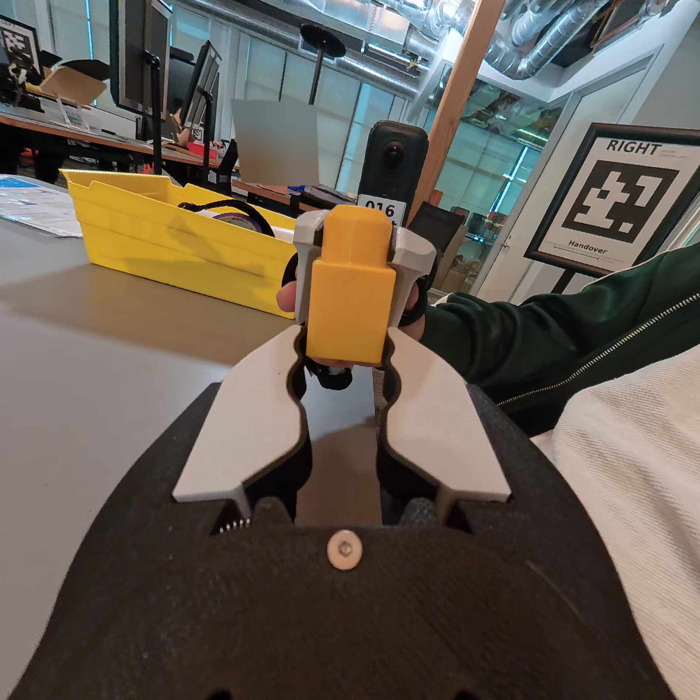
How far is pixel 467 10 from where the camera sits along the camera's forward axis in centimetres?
278.7

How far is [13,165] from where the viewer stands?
74.48 inches

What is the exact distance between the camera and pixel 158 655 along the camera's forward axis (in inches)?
1.56

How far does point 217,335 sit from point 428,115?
20.336 feet

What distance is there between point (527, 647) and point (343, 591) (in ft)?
0.085

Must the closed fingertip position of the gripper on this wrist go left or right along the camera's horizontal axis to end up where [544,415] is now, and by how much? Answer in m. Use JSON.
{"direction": "right", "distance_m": 0.214}

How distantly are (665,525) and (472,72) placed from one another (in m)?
3.074

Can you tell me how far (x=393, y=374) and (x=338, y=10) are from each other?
562.3 centimetres

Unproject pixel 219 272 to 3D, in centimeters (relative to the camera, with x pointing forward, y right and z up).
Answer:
(37.0, -16.5, 9.8)

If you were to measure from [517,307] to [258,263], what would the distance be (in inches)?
12.49

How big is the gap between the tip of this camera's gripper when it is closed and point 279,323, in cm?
26.3

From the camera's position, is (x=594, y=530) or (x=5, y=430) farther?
(x=5, y=430)

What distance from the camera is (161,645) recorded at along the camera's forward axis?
4.0 cm

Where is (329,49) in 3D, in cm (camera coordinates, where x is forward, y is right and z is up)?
(256.3, -18.3, 262.0)

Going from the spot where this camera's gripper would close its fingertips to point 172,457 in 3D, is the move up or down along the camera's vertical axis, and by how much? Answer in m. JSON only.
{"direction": "down", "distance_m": 0.035}

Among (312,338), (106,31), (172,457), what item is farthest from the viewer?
(106,31)

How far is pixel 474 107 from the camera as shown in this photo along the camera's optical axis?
14.854 feet

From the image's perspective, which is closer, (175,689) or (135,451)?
(175,689)

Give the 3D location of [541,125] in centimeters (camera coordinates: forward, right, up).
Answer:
(395.9, 258.7, 303.0)

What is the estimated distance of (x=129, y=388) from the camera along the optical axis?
221 mm

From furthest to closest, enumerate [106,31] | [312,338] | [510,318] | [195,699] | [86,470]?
1. [106,31]
2. [510,318]
3. [86,470]
4. [312,338]
5. [195,699]

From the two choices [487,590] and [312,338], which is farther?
[312,338]

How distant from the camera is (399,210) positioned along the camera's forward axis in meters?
0.238

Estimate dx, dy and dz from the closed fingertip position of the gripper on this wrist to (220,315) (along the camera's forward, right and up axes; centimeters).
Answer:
(21.5, -15.6, 3.3)

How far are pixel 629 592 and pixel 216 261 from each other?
1.465ft

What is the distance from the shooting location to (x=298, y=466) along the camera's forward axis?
71 millimetres

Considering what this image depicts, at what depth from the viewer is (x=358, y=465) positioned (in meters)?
0.225
